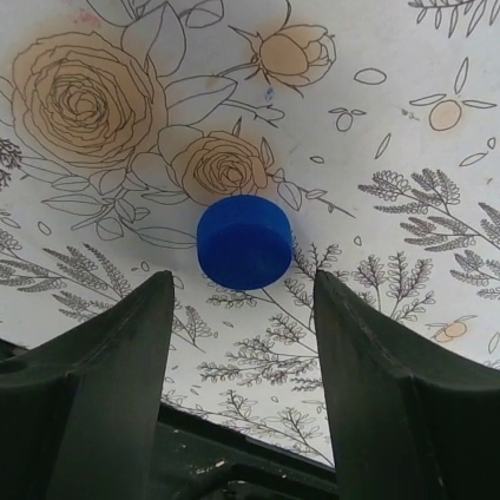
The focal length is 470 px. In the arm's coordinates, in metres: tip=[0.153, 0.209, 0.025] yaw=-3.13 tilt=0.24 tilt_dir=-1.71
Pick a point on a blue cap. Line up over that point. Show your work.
Blue cap: pixel (245, 243)
Spot straight below the gripper: (243, 281)
Error right in the picture ≈ 0.001 m
Error up in the picture ≈ 0.017 m
Picture right, in the arm's axes = (cos(yaw), sin(yaw)) = (cos(-3.13), sin(-3.13)) = (-1.000, -0.012)
Picture up, in the arm's axes = (-sin(yaw), cos(yaw)) = (0.012, -1.000)
Move = error right · picture right + error up · picture up = 0.001 · (-1.000, -0.012) + 0.017 · (0.012, -1.000) = (-0.001, -0.017) m
Goal = tip + move = (0.153, 0.209) + (-0.001, -0.017) = (0.152, 0.192) m
Length of the move = √((-0.001)² + (-0.017)²) = 0.017 m
Already lined up (within 0.02 m)? 0.017 < 0.02, so yes
